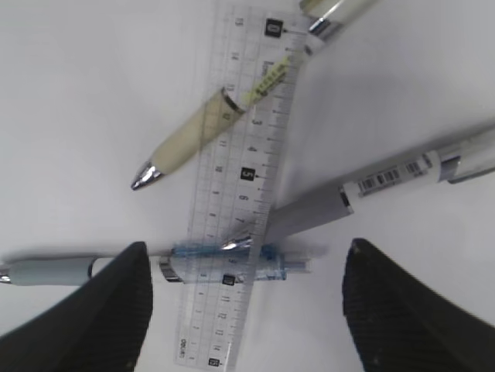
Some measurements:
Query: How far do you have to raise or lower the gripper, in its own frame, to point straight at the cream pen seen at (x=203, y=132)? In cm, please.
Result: Up by 3 cm.
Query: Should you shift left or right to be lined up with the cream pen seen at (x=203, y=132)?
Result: Left.
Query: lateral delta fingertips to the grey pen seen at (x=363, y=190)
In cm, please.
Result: Right by 4 cm.
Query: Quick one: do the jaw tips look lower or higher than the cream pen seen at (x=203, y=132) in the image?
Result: Lower.
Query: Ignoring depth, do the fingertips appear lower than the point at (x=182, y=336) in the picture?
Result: No.
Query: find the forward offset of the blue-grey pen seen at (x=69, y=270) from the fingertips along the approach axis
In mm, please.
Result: 38 mm.
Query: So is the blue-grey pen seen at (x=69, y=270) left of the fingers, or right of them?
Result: Left.
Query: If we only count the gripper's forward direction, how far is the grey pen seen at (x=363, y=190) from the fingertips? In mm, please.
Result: 23 mm.
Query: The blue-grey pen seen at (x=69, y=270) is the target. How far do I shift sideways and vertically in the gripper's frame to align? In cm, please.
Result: Left by 8 cm, then down by 4 cm.
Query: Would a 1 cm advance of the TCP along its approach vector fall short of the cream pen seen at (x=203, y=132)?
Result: Yes.
